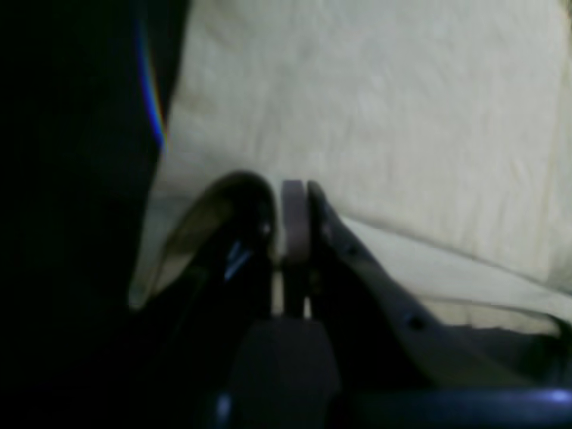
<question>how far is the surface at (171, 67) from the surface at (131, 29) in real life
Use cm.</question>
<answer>~2.0 cm</answer>
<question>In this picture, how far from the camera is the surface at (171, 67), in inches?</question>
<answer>Close to 5.7 in.</answer>
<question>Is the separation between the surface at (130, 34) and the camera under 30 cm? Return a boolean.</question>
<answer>true</answer>
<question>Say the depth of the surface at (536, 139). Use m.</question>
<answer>It's 0.361 m away.</answer>
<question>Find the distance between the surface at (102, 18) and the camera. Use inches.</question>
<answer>Around 5.0 in.</answer>
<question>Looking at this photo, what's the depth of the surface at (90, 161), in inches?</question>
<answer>Maybe 5.0 in.</answer>
